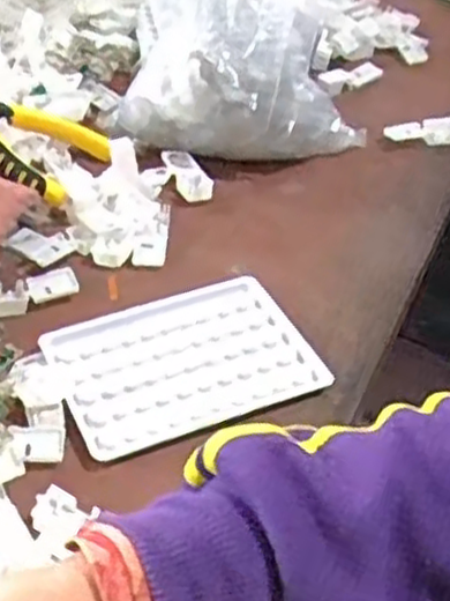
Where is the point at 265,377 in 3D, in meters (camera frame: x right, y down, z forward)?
(0.021, 0.040, 0.454)

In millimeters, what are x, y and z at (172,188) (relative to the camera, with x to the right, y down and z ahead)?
(-36, -75, 594)

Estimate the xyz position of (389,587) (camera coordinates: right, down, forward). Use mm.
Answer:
(55, 97, 293)

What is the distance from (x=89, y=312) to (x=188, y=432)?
4.46 inches

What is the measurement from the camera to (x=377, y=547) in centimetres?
28.8

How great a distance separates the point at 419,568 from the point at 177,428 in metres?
0.161

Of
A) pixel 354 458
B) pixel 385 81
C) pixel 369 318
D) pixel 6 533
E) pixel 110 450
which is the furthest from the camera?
pixel 385 81

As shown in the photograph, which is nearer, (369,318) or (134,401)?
(134,401)

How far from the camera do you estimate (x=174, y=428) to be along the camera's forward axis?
42.5 centimetres

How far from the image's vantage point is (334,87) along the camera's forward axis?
71.2cm

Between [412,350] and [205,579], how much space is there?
2.421 feet

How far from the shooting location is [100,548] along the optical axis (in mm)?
262

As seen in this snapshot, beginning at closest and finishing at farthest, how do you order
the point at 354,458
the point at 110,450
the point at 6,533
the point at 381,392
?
the point at 354,458 → the point at 6,533 → the point at 110,450 → the point at 381,392

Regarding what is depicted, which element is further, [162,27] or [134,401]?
[162,27]

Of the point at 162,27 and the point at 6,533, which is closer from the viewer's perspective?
the point at 6,533

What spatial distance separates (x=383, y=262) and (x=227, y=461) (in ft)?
0.904

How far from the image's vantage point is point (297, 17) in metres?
0.628

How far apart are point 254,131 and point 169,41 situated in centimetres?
8.6

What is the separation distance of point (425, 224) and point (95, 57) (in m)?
0.320

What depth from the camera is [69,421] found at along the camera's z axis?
0.419m

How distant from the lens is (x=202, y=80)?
1.912 feet

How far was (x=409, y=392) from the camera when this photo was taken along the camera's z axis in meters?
1.017

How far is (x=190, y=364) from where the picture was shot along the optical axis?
0.464 metres
